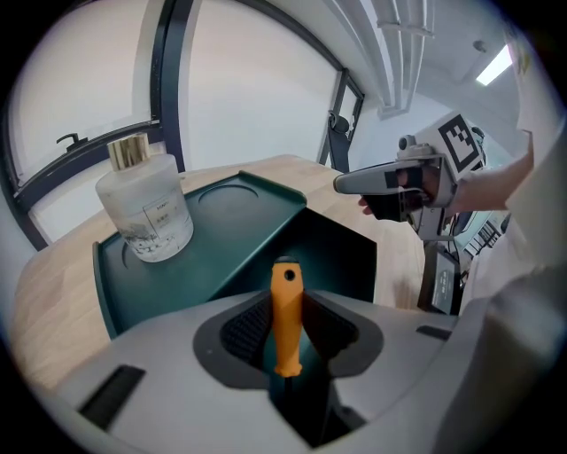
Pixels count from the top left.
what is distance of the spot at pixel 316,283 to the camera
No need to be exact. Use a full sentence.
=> In camera coordinates, the spot at pixel 316,283 has a depth of 18 cm.
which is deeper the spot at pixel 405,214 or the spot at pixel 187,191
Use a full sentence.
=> Ranking the spot at pixel 405,214 and the spot at pixel 187,191 by depth, the farther comes out as the spot at pixel 187,191.
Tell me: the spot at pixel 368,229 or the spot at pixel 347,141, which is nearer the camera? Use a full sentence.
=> Depth-wise, of the spot at pixel 368,229 and the spot at pixel 347,141, the nearer is the spot at pixel 368,229.
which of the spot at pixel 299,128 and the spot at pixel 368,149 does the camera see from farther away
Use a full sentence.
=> Comparing the spot at pixel 368,149 and the spot at pixel 299,128, the more distant object is the spot at pixel 368,149.
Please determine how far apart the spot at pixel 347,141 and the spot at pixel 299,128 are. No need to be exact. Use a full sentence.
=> The distance separating the spot at pixel 347,141 and the spot at pixel 299,128 is roughly 47 cm.
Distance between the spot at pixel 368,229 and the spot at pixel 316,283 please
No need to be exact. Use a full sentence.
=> The actual distance between the spot at pixel 368,229 and the spot at pixel 316,283 is close to 21 cm.
